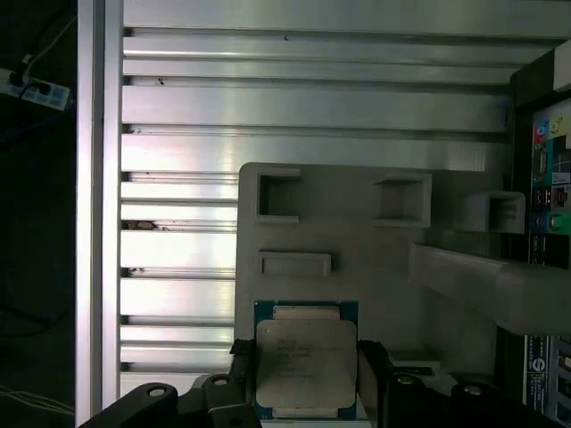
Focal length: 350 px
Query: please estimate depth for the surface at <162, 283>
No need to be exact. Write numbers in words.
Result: eleven inches
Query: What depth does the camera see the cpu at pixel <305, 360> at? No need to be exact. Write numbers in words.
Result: six inches
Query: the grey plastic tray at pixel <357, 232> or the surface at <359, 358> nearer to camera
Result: the surface at <359, 358>
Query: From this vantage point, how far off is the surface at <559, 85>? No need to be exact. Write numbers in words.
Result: nine inches
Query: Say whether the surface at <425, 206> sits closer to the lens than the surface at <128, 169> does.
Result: yep
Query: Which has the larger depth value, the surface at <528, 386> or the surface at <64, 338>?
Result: the surface at <64, 338>
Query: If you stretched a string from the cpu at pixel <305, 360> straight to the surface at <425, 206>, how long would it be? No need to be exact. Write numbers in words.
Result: six inches
